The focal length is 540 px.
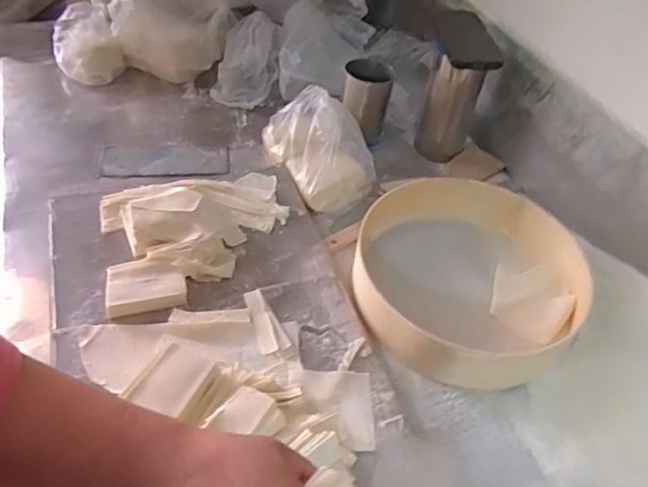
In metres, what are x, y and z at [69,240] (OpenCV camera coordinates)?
(-0.337, -0.004, 0.718)

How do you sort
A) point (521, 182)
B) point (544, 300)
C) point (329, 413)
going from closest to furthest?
point (329, 413) < point (544, 300) < point (521, 182)

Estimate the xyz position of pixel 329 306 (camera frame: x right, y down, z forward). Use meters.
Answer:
(0.007, 0.080, 0.692)

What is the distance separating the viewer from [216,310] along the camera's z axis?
2.162 feet

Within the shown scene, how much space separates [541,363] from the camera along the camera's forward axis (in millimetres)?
623

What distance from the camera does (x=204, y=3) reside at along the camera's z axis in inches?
41.13

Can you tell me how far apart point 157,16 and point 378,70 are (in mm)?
409

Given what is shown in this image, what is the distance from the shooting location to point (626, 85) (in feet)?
2.356

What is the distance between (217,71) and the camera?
1.008 meters

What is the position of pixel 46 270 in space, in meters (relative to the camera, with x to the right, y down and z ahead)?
(-0.357, 0.035, 0.696)

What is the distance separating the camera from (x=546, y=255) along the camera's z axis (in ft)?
2.469

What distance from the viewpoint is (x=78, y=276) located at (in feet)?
2.259

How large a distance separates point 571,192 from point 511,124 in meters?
0.167

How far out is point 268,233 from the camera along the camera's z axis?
77.2 cm

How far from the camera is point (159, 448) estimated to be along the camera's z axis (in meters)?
0.343

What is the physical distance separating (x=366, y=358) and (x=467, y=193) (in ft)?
1.036

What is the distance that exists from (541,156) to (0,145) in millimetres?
879

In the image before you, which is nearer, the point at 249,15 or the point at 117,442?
the point at 117,442

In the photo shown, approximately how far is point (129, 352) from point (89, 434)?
0.281 meters

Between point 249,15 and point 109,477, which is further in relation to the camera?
point 249,15

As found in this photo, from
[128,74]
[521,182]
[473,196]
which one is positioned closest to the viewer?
[473,196]

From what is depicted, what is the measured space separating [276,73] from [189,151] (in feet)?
0.877

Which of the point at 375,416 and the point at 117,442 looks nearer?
the point at 117,442
